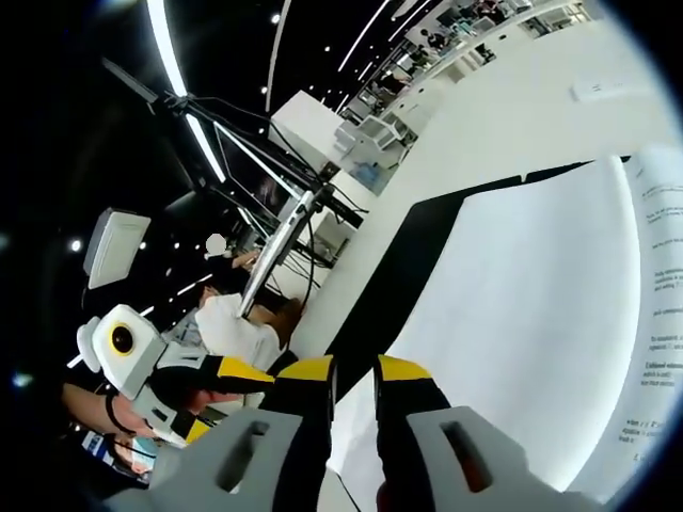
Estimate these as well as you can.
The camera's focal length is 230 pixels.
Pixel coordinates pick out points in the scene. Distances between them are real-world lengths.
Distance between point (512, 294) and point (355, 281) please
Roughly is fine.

approx. 10 inches

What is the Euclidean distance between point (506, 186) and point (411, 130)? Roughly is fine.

approx. 121 inches

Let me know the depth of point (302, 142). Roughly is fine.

approx. 152 inches

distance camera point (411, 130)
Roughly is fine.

approx. 104 inches

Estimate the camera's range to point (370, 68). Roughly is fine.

approx. 154 inches

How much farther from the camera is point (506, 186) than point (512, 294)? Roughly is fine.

approx. 2 inches

